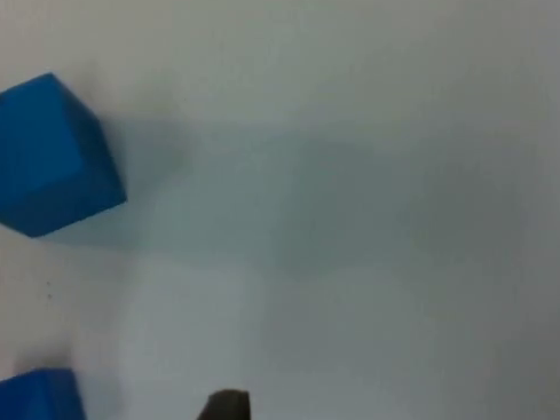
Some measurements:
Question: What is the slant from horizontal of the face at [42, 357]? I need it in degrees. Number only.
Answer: 0

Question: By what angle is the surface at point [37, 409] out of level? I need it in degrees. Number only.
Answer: 4

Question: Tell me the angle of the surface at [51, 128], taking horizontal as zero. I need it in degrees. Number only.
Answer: 0

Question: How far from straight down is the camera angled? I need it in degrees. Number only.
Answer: 18

